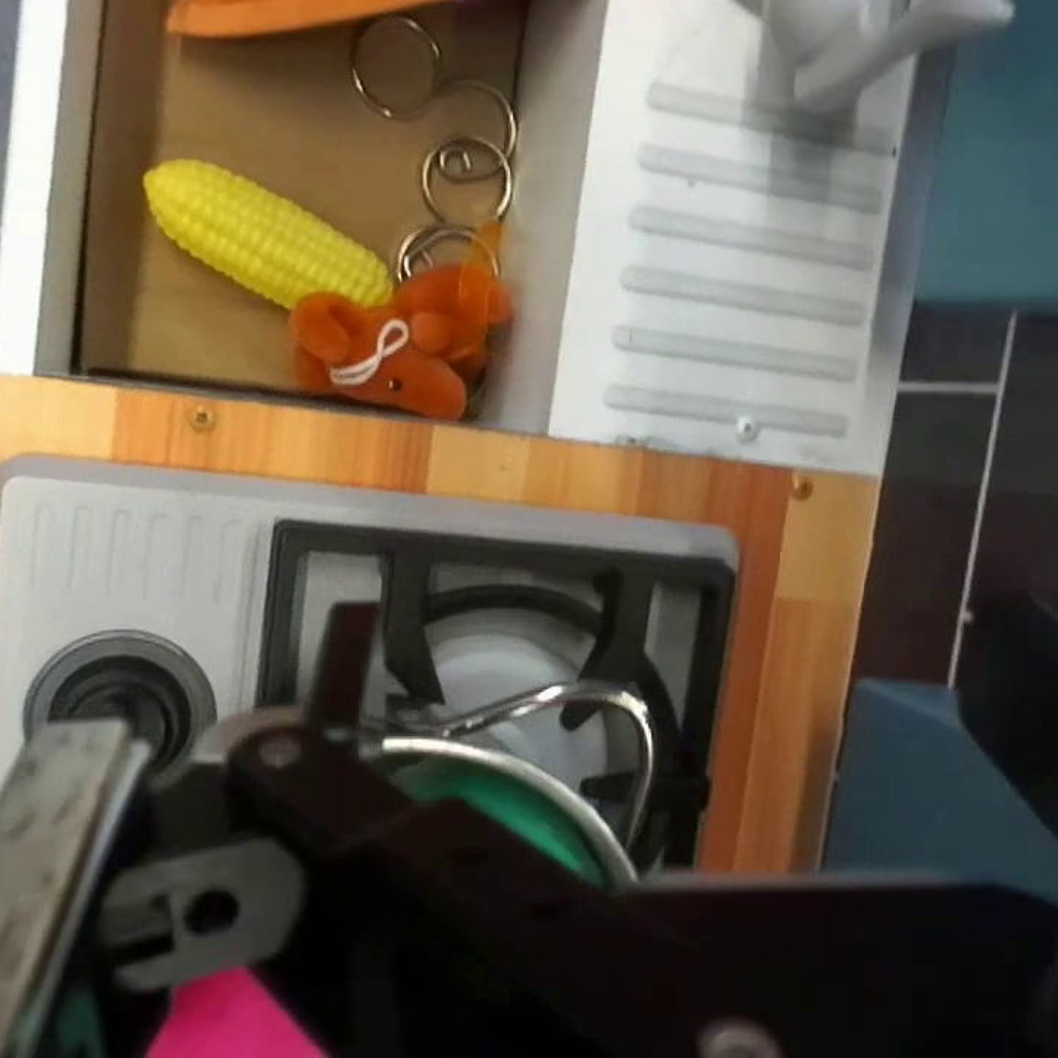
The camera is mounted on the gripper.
[request] I need to know whether the yellow corn cob is too wide for fingers that open to 0.06 m. Is it?
Options: Yes | No
[reply] No
[request] Seen from the wrist camera, is moving the orange toy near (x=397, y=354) toward the yellow corn cob a move to the right or to the left?
Options: right | left
[reply] left
